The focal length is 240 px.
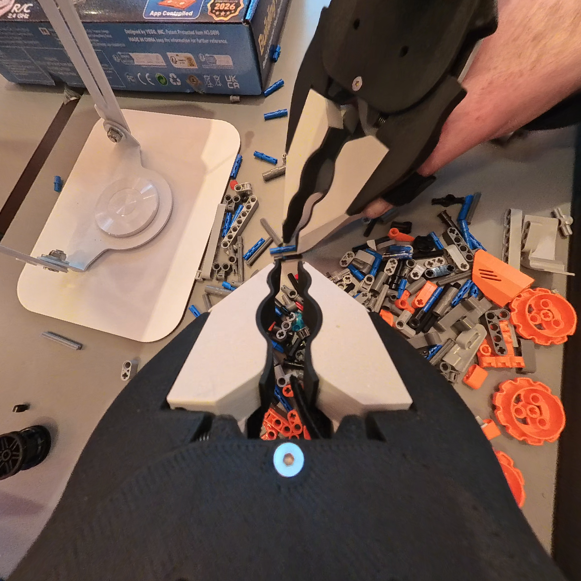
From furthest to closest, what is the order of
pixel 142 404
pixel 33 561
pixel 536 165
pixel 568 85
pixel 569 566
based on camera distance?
pixel 536 165 > pixel 569 566 > pixel 568 85 > pixel 142 404 > pixel 33 561

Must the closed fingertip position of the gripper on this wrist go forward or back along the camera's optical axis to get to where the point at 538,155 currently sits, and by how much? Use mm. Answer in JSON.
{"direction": "forward", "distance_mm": 56}

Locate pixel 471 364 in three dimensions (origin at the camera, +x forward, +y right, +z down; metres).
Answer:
(0.177, 0.131, 0.054)

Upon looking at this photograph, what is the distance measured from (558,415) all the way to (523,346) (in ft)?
0.144

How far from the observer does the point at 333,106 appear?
14.3 centimetres

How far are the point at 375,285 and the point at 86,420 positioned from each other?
25.2 centimetres

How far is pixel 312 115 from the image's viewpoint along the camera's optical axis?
0.147 meters

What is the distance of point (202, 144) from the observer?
9.58 inches

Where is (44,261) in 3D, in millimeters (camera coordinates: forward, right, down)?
(185, -186, -22)

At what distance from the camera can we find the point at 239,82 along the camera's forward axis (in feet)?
0.793

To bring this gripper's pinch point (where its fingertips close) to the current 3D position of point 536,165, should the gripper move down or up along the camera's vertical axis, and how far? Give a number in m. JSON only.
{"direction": "up", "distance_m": 0.090}

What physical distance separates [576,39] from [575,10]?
10mm

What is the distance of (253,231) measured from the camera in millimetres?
220

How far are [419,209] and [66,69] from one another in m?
0.394

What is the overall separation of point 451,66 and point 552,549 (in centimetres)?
27.2

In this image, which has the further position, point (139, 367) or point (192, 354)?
point (139, 367)

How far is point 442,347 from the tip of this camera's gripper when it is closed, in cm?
12.8

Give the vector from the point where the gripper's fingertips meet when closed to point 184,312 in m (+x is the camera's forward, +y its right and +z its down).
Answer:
(0.057, -0.091, 0.034)

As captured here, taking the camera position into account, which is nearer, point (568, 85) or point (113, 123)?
point (568, 85)

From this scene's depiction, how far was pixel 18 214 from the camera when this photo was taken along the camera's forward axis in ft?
0.820

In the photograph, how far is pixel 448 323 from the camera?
0.584ft

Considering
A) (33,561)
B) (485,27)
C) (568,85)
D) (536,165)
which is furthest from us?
(536,165)

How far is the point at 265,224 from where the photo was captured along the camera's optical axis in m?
0.214

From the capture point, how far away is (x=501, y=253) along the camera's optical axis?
0.632ft

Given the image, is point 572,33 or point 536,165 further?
point 536,165

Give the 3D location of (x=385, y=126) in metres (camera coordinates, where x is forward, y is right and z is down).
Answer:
(0.121, 0.047, -0.082)

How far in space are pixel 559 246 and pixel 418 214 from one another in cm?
10.7
